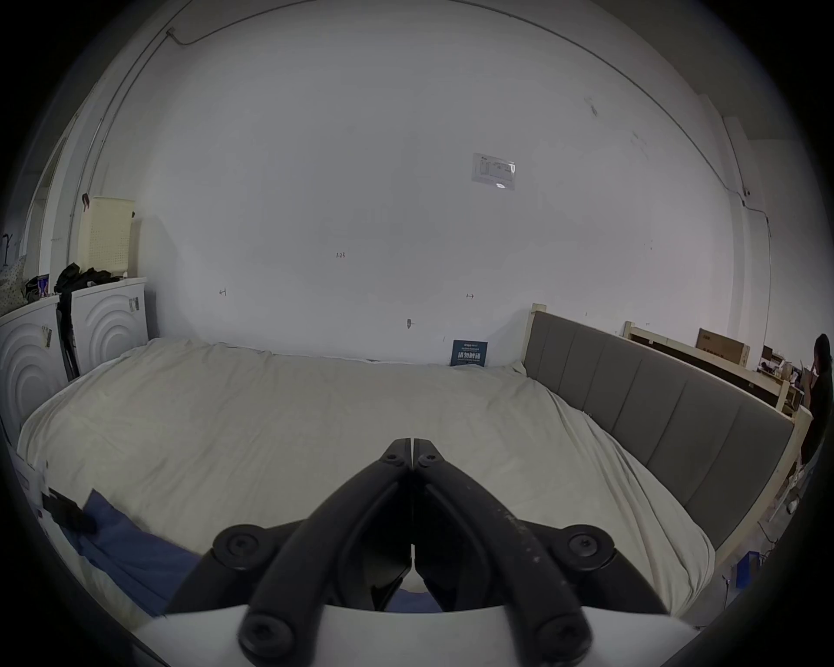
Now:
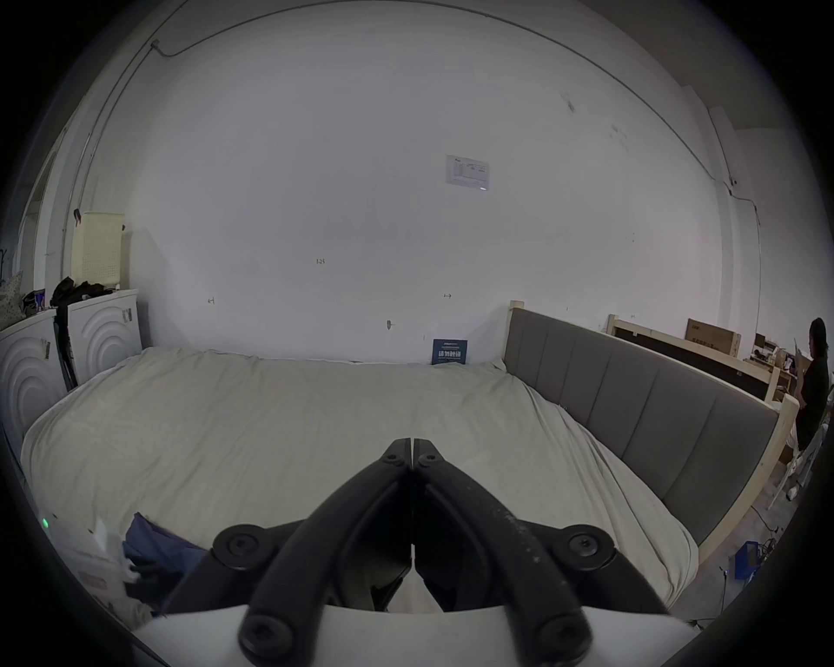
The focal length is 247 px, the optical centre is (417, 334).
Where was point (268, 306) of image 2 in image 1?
[283, 300]
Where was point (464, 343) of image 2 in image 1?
[484, 345]
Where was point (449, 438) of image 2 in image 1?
[479, 444]
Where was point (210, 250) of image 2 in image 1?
[223, 240]
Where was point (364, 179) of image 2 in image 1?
[387, 173]
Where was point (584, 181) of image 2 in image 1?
[605, 186]
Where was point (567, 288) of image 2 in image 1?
[587, 293]
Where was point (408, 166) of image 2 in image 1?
[433, 162]
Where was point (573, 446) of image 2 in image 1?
[600, 453]
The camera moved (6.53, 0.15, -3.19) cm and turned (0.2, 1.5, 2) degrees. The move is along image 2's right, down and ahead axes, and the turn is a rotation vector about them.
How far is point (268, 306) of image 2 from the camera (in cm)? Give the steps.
Same point in image 1: (283, 300)
Lens distortion: too large to triangulate
Estimated depth ≈ 106.9 cm
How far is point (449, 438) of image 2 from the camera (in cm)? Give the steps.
Same point in image 1: (479, 444)
Lens distortion: too large to triangulate
Estimated depth ≈ 60.3 cm
